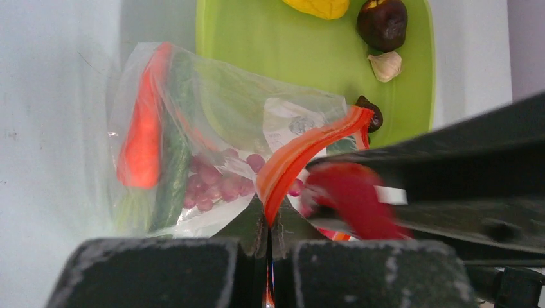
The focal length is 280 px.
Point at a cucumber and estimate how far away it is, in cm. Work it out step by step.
Pixel: (177, 150)
Endpoints: (165, 227), (178, 130)
Apparent size = sqrt((178 - 165)^2 + (227 - 130)^2) = 98 px
Real size ≈ 11.5 cm
Depth = focal length * real size / apparent size = 280 * 11.5 / 98 = 32.9 cm
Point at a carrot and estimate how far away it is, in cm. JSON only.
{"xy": [139, 160], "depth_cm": 28.7}
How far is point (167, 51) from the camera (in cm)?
32.5
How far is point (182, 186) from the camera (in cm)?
32.6
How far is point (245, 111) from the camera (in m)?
0.36
